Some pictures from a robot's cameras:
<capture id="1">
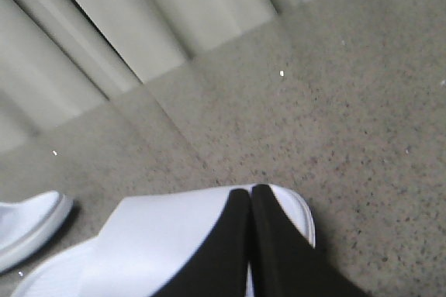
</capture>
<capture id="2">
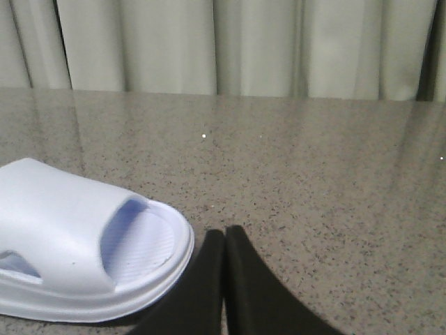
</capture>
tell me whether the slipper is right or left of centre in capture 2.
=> Left
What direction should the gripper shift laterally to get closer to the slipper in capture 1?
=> Left
